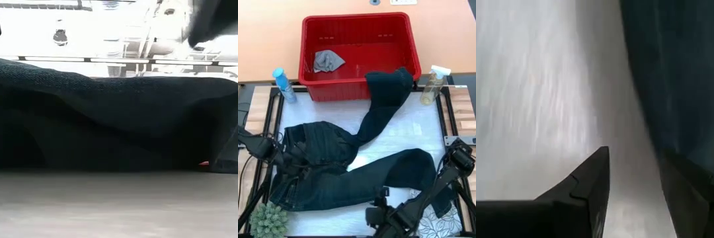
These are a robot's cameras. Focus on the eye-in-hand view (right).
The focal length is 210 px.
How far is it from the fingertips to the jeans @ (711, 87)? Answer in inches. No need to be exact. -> roughly 4 in
